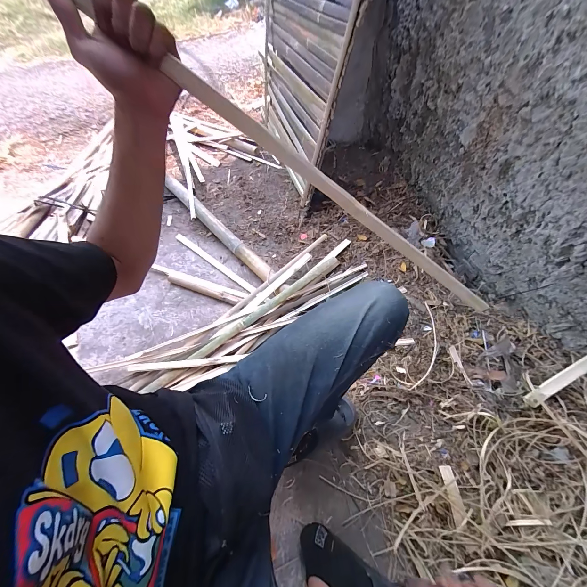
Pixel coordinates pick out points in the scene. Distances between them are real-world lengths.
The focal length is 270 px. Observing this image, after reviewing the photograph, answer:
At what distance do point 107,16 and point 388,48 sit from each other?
1253 millimetres

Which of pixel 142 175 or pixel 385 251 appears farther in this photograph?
pixel 385 251

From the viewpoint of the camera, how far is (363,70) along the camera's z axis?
3.914 feet

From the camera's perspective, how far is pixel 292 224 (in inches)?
48.25

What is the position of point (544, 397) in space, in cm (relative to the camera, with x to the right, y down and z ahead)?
(65.1, 26.9, 69.0)

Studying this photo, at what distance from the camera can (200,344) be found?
0.89 meters

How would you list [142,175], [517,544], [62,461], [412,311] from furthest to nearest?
[412,311]
[517,544]
[142,175]
[62,461]

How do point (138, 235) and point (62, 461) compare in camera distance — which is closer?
point (62, 461)

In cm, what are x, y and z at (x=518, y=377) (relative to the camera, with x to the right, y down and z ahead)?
(62.0, 23.0, 73.2)

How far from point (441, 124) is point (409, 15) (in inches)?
15.38

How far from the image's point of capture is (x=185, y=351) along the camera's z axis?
2.887 feet

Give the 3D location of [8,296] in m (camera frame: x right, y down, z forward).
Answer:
(-0.242, 0.003, 0.226)

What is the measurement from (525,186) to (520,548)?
88.3 centimetres

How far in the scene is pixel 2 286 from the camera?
0.738 feet

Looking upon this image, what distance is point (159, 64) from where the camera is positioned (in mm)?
297

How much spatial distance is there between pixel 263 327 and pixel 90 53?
0.74 meters

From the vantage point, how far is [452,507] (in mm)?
635

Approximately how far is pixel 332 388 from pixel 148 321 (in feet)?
2.67

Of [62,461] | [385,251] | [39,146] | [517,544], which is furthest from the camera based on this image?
[39,146]

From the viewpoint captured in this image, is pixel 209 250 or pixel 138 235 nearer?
pixel 138 235

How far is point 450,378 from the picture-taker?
79.6 cm

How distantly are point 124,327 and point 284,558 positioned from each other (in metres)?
0.87

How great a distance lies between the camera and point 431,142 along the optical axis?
3.403ft
